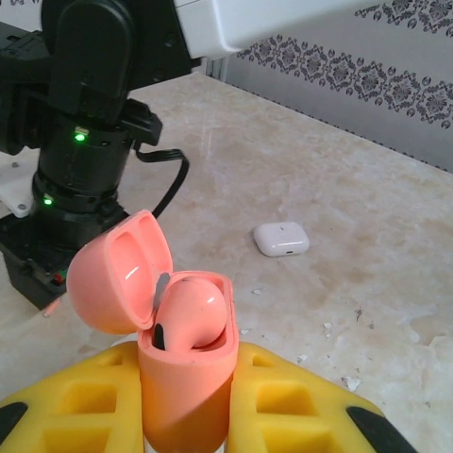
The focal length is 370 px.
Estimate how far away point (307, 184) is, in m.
0.54
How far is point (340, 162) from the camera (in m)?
0.59
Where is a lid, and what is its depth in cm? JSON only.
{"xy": [115, 273], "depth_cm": 7.6}
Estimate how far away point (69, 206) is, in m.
0.25
